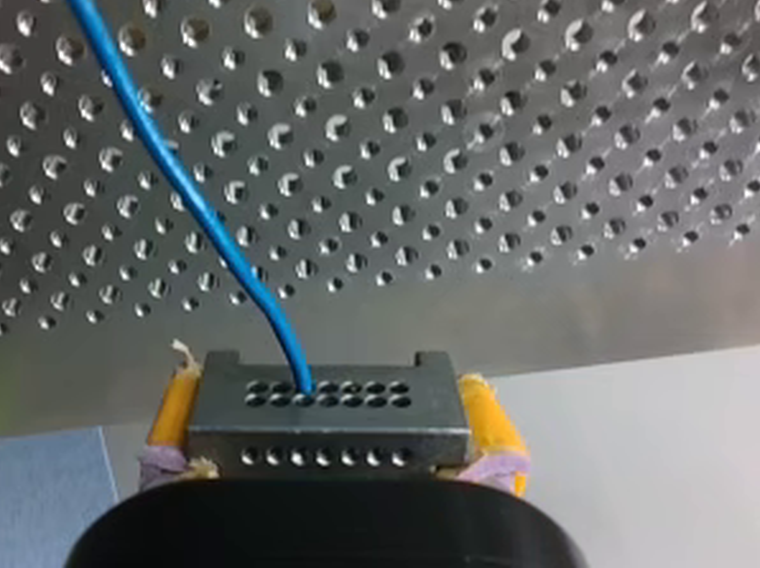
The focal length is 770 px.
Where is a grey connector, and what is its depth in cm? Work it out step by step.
Position in the image: (325, 416)
Edge pixels: (190, 415), (465, 415)
Span in the image = 465 − 190 = 275 px
Physical span ≈ 4.0 cm
Depth = focal length × physical span / span in the image = 770 × 4.0 / 275 = 11.2 cm
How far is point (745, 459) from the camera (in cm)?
55.1
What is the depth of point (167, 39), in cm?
24.3
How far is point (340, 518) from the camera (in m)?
0.08
